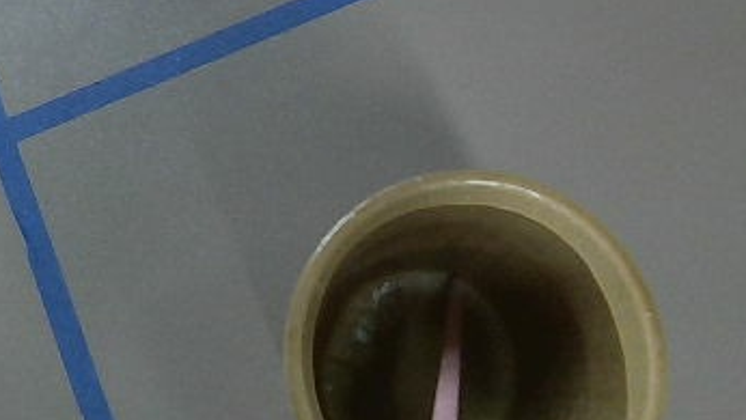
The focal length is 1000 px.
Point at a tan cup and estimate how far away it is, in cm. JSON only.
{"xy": [354, 380], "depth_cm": 33.2}
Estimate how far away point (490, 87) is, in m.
0.355
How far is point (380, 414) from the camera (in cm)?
32.8
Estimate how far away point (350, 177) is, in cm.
35.3
